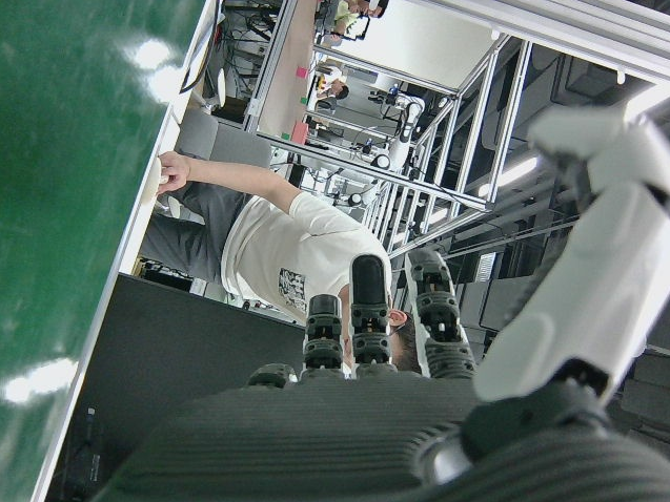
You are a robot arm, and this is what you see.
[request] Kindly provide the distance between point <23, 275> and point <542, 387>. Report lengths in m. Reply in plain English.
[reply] The distance separating point <23, 275> and point <542, 387> is roughly 0.153m.
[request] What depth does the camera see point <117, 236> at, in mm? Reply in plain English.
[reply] The z-distance from the camera to point <117, 236> is 214mm.
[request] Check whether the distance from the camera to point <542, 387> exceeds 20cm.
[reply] no
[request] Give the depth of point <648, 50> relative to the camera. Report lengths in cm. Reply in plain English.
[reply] The distance between the lens and point <648, 50> is 49.3cm.
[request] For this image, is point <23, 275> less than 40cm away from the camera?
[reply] yes
